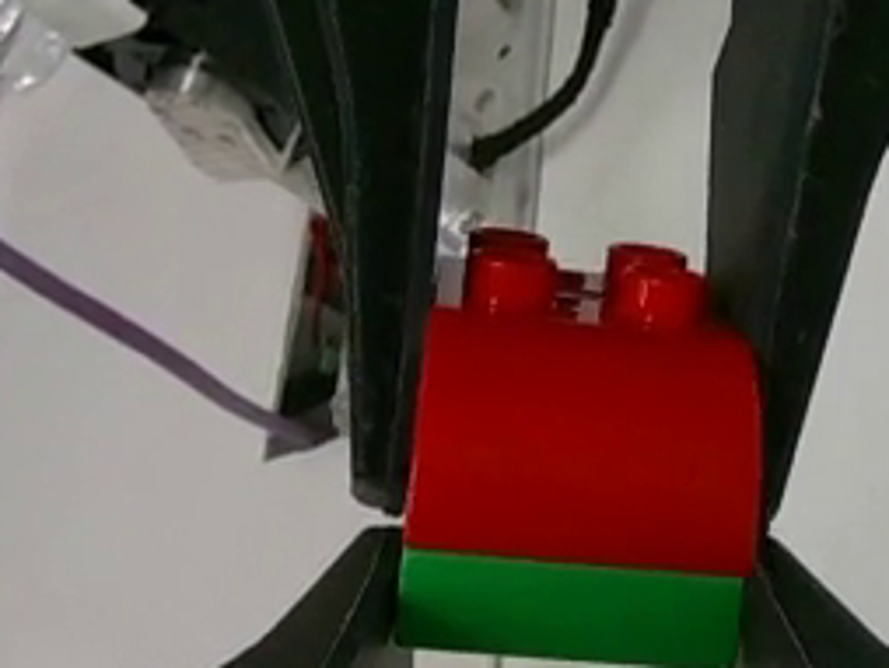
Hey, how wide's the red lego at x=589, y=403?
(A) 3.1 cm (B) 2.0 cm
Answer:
A
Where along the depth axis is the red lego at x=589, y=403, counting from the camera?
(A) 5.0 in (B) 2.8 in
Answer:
A
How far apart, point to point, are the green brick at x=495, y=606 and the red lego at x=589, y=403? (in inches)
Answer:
0.8 in
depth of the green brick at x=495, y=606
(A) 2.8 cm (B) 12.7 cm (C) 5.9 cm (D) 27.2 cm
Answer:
B
